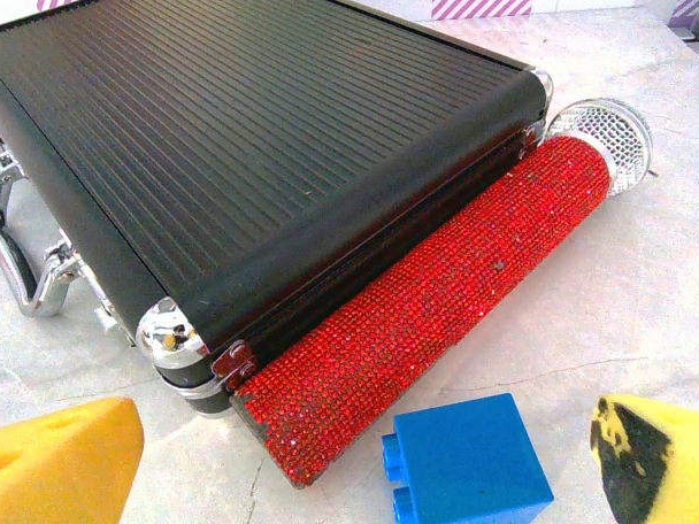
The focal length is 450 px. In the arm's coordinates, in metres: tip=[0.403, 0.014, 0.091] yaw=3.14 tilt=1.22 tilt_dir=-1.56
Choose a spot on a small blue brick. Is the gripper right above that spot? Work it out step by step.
Small blue brick: at (463, 461)
Going straight down, the gripper lands at: (375, 516)
Error right in the picture: about 0.027 m
Error up in the picture: about 0.007 m
Picture right, in the arm's axes = (cos(yaw), sin(yaw)) = (cos(3.14), sin(3.14)) = (-1.000, 0.002)
Picture up, in the arm's axes = (-sin(yaw), cos(yaw)) = (-0.002, -1.000)
Move = error right * picture right + error up * picture up = 0.027 * (-1.000, 0.002) + 0.007 * (-0.002, -1.000) = (-0.027, -0.007) m
Target = tip + move = (0.403, 0.014) + (-0.027, -0.007) = (0.376, 0.007) m
Distance to move = sqrt((-0.027)^2 + (-0.007)^2) = 0.028 m
Lined up (within 0.02 m)? 0.028 >= 0.02, so no
